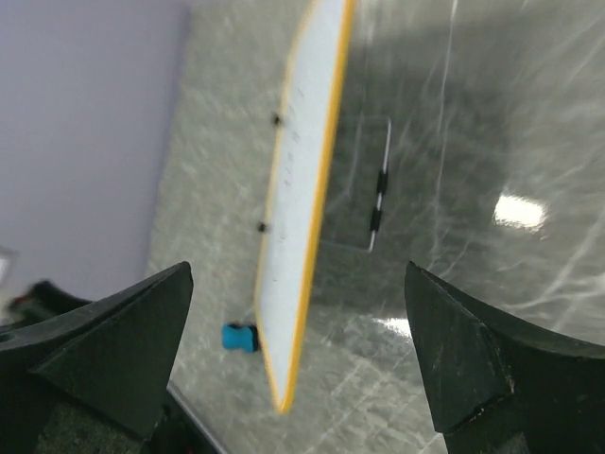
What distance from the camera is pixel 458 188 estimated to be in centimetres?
36.3

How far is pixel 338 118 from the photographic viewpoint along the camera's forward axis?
0.466m

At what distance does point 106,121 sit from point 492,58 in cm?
65.7

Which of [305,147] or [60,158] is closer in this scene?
[305,147]

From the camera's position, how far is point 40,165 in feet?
2.112

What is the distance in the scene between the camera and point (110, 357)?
0.090m

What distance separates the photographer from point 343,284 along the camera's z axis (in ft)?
1.474

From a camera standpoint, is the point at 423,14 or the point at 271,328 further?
the point at 423,14

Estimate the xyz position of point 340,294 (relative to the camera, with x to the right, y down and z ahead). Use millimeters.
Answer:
(38, 84, 452)

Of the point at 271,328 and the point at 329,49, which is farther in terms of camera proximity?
the point at 271,328

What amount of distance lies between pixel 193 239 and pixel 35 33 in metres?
0.414

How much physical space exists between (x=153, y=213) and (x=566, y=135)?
2.436 feet

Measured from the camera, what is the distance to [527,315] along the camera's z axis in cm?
31.8

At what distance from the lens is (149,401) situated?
0.111m

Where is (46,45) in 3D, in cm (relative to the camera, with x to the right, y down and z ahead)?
(-43.3, -29.5, 60.5)

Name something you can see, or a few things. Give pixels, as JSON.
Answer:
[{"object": "whiteboard", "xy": [297, 189]}]

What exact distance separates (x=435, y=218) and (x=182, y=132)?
1.762 feet

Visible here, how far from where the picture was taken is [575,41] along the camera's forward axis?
303 mm
